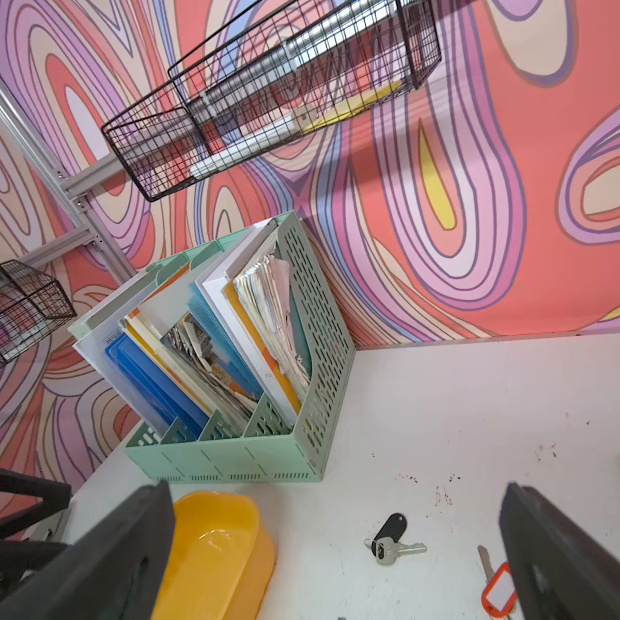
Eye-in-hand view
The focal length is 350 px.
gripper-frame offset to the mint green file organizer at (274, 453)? Left by 9.4cm, down by 28.2cm, forward by 27.5cm
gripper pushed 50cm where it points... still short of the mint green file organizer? No
